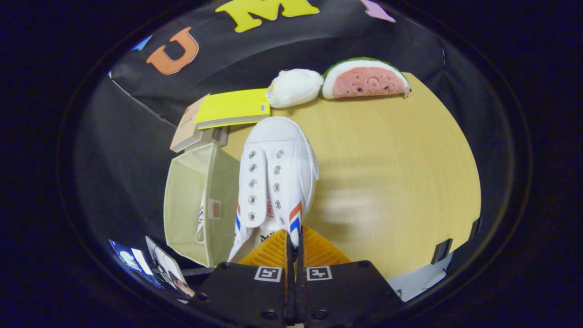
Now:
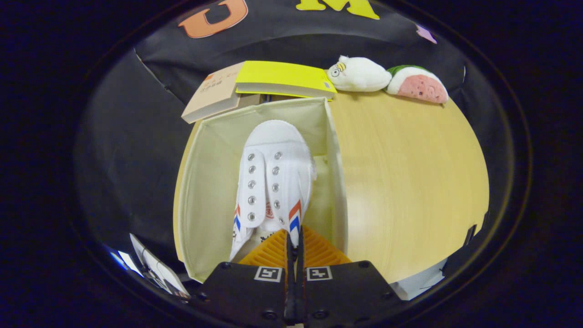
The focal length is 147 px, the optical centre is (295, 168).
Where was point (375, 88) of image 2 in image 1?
[305, 98]
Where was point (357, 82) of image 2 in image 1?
[283, 100]
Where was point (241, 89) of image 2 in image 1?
[201, 126]
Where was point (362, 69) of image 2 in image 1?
[286, 85]
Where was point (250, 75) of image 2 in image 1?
[205, 113]
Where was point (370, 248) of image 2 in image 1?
hidden
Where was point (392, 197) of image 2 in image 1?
hidden
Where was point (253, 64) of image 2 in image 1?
[211, 98]
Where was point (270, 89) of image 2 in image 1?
[219, 123]
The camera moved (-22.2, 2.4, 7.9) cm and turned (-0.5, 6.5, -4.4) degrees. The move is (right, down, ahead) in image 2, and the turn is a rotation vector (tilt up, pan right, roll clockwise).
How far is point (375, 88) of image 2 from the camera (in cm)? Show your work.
Same point in image 1: (305, 98)
Lens distortion: too large to triangulate
Depth ≈ 30.8 cm
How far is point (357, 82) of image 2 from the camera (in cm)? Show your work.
Same point in image 1: (283, 100)
Lens distortion: too large to triangulate
Depth ≈ 29.6 cm
